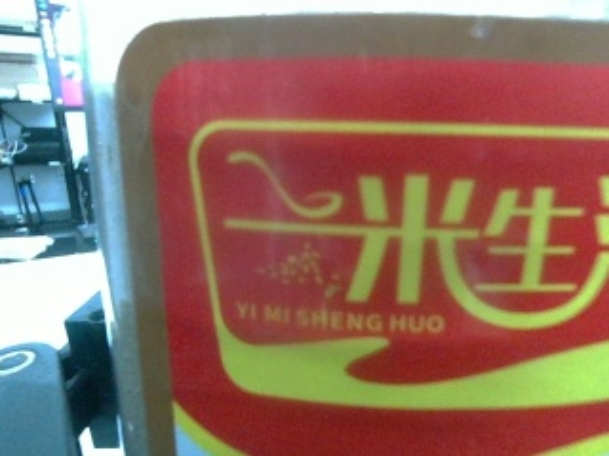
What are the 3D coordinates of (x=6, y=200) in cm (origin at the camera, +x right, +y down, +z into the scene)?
(-158.8, -14.7, 226.1)

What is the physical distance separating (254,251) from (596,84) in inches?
1.10

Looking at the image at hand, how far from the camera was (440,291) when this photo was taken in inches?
1.25

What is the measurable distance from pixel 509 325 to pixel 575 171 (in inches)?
0.51

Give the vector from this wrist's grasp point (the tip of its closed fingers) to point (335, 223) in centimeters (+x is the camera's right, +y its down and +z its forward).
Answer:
(-1.2, -0.8, -8.2)

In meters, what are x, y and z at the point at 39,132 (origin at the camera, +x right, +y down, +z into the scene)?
(-1.415, -0.514, 2.255)

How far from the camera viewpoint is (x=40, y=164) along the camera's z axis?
2.22 meters

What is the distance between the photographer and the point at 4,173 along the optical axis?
88.85 inches

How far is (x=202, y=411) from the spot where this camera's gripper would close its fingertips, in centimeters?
7.9

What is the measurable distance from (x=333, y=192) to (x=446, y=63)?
0.01 m

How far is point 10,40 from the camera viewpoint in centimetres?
242.1

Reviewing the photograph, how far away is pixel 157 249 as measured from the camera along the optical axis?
1.40 inches

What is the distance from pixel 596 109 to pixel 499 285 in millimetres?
15

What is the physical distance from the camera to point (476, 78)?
28mm

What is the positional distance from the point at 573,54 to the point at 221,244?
0.03 m

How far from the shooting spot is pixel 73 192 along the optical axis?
7.417 ft

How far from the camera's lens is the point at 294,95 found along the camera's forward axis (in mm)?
30

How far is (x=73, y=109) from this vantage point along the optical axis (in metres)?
1.39

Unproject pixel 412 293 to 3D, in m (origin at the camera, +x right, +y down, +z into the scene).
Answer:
(0.008, 0.005, 0.032)
